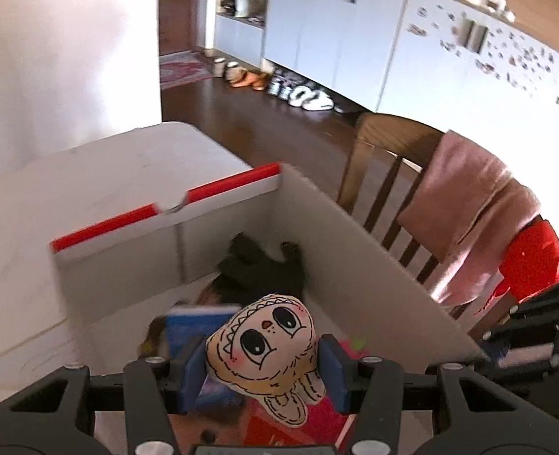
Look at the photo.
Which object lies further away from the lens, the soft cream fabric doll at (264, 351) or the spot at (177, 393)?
the soft cream fabric doll at (264, 351)
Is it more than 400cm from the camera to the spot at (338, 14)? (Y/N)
N
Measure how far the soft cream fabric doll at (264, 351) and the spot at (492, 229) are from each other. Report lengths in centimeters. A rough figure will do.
54cm
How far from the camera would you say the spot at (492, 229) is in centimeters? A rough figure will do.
53cm
